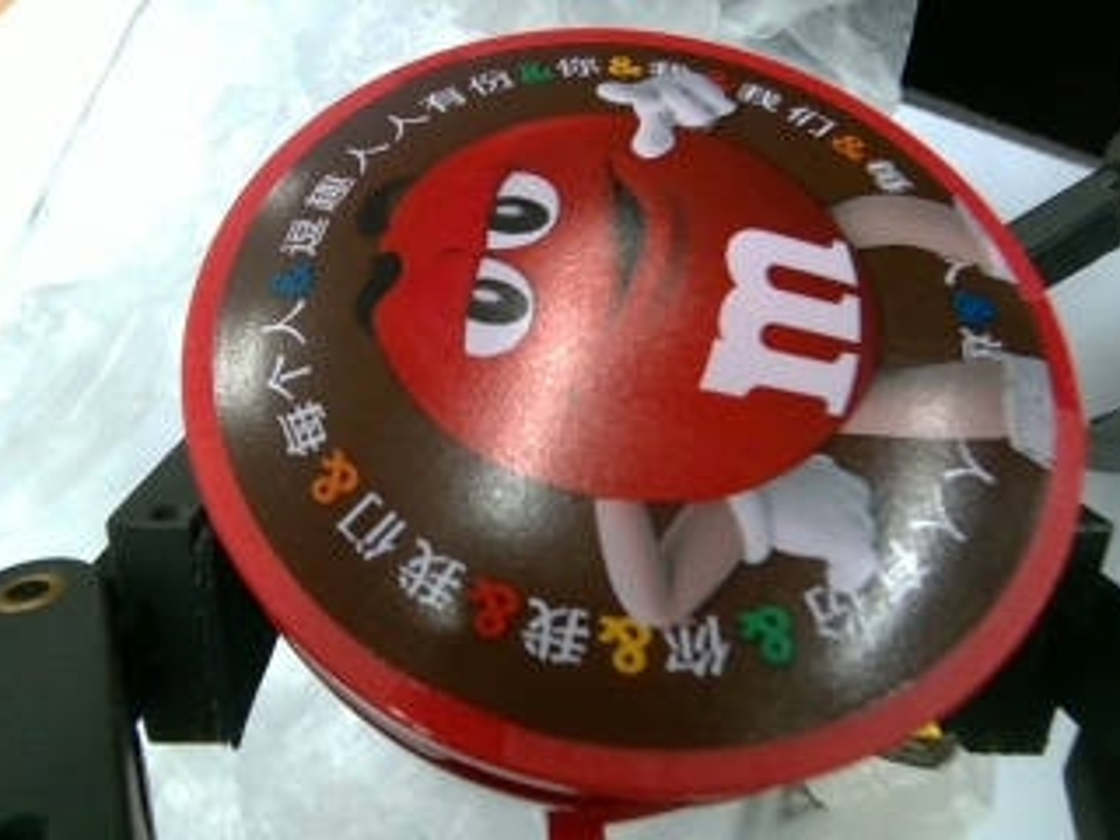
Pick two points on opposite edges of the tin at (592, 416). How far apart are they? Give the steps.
Real span ≈ 8.5 cm
Edge pixels: (187, 416), (1076, 416)
Span in pixels = 1076 − 187 = 889 px
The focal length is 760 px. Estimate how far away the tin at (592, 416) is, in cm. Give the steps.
Distance = focal length × real span / span in pixels = 760 × 8.5 / 889 = 7.3 cm
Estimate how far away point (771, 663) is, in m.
0.06
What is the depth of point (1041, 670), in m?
0.08
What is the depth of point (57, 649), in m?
0.07
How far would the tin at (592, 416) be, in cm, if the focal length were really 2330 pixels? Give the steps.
Distance = focal length × real span / span in pixels = 2330 × 8.5 / 889 = 22.3 cm
